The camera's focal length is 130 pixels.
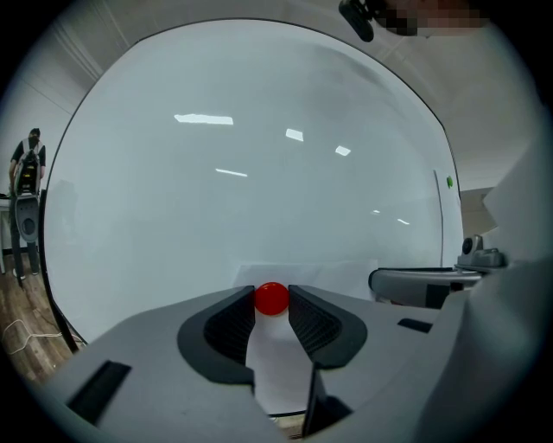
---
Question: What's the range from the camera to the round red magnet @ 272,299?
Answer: 11 cm

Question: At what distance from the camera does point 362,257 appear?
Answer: 12 cm

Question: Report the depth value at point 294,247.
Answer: 11 cm

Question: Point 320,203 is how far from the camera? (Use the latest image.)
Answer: 11 cm

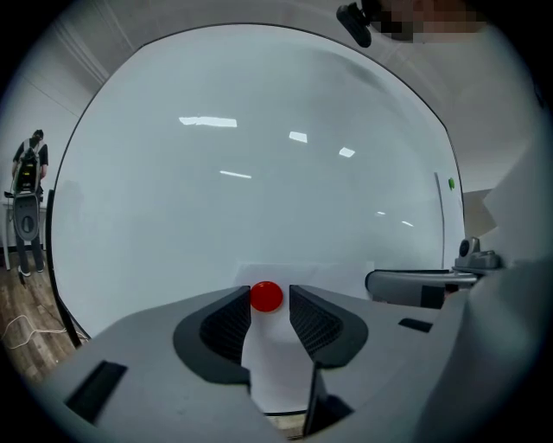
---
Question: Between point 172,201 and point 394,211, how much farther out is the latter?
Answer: 3 cm

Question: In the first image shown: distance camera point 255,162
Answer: 10 cm

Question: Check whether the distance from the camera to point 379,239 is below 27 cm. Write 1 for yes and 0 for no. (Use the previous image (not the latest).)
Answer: 1

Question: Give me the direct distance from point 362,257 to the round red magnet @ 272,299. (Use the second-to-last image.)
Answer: 10 cm

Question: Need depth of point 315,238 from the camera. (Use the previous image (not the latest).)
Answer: 11 cm

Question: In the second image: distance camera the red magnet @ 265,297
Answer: 11 cm

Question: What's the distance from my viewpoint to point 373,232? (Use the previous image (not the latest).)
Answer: 12 cm

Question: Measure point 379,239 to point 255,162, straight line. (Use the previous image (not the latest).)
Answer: 15 cm

